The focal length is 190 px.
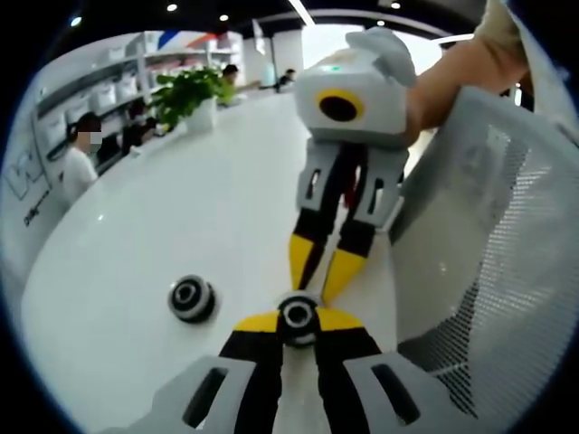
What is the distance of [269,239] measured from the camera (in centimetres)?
20.2

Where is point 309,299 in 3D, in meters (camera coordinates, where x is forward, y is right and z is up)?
(0.129, 0.010, -0.055)

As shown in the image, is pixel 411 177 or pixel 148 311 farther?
pixel 411 177

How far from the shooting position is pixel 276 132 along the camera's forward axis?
488 mm

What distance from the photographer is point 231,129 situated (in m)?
0.592

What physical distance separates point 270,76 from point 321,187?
2070 millimetres

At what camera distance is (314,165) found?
0.142m

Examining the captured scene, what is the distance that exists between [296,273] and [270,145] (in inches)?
13.73

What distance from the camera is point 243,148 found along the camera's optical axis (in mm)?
416

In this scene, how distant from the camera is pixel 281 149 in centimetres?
38.3

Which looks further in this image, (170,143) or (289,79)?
(289,79)

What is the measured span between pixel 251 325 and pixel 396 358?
0.076 meters

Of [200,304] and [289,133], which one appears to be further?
[289,133]

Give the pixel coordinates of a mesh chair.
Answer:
[488,253]

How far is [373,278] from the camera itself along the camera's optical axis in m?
0.156

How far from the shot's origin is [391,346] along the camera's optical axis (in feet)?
0.362

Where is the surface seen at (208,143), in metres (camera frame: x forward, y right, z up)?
(0.504, -0.262, 0.240)

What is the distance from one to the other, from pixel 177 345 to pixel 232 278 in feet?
0.279
